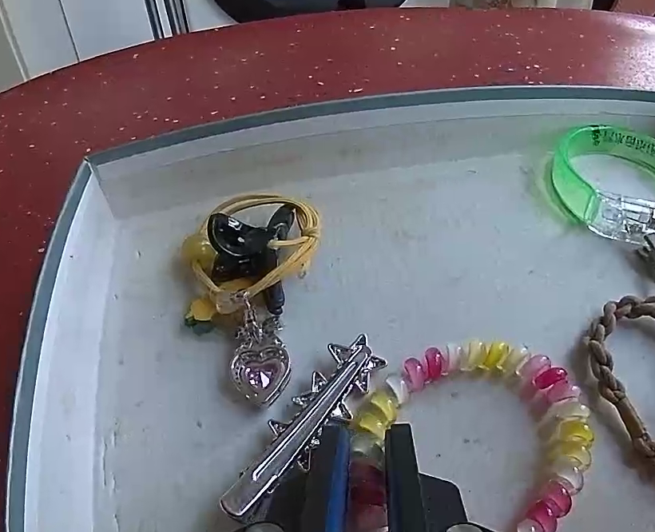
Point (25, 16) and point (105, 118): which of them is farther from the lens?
point (25, 16)

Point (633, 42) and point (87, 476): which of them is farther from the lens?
point (633, 42)

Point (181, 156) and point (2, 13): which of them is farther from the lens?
point (2, 13)

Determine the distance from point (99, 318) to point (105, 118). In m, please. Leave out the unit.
0.162

